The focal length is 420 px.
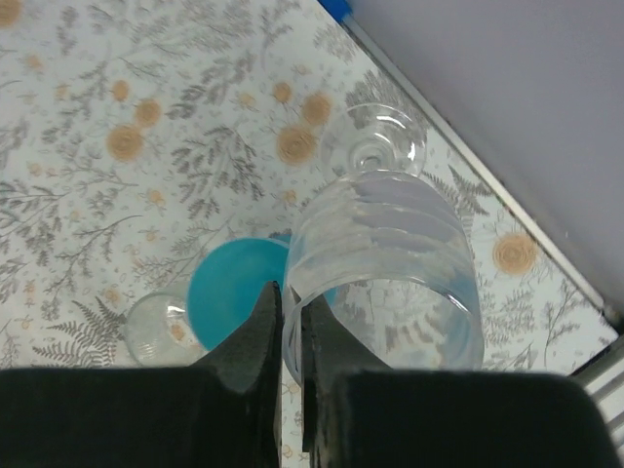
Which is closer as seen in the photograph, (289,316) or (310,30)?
(289,316)

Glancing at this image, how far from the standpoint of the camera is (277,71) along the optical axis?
425 mm

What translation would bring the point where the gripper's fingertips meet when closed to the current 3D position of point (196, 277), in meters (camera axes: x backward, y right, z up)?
(-0.117, -0.067, -0.008)

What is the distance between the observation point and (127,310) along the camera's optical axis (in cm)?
44.1

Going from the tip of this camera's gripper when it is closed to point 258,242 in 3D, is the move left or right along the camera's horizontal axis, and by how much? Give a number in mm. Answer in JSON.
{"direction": "left", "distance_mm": 27}

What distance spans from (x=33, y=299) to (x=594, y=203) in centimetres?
54.9

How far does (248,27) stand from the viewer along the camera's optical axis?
426 millimetres

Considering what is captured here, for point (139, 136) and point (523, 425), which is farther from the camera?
point (139, 136)

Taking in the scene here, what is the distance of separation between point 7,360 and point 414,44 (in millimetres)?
536

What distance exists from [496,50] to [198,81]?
28.1 cm

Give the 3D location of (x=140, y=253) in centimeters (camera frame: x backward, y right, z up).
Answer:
(-43.8, -18.1, -2.1)

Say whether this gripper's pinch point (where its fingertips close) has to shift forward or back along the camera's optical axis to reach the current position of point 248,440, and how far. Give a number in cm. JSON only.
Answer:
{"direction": "back", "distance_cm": 9.5}

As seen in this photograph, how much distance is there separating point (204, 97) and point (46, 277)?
0.260 metres

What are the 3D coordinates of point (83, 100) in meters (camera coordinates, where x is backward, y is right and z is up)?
(-0.440, -0.245, 0.142)

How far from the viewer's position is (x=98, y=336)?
0.443 meters

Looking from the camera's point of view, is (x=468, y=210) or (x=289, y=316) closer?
(x=289, y=316)

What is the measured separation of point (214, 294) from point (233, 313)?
17 mm

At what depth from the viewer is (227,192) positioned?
43.1 cm

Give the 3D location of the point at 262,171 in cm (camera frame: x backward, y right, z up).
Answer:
(-42.8, -5.0, 6.4)

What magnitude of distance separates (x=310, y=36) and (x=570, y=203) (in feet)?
0.939

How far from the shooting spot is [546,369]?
41.2 cm

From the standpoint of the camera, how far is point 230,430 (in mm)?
43

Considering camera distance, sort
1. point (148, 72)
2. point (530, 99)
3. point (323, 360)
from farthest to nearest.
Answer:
point (148, 72)
point (530, 99)
point (323, 360)

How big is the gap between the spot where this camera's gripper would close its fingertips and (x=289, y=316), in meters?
0.037

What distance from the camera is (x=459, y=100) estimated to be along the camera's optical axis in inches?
15.23

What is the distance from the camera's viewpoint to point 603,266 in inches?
15.49

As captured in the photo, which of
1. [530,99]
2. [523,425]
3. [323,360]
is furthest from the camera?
[530,99]
